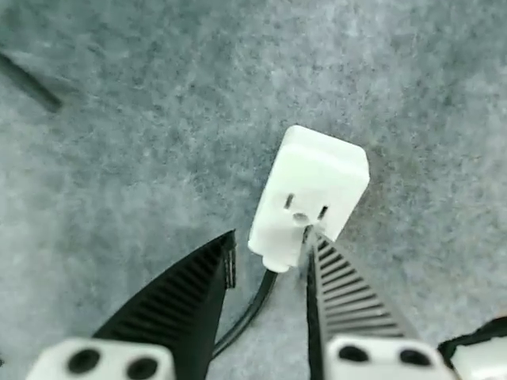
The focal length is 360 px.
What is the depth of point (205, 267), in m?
0.110
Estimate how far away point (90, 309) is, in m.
0.169
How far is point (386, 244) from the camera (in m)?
0.148
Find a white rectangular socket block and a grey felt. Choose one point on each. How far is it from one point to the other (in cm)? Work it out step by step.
White rectangular socket block: at (319, 176), depth ≈ 11.5 cm
Grey felt: at (182, 93), depth ≈ 12.9 cm
Difference across the image ≈ 5.6 cm
Depth difference = 12.9 − 11.5 = 1.4 cm
Straight-line distance = √(difference across the image² + depth difference²) = √(5.6² + 1.4²) = 5.8 cm
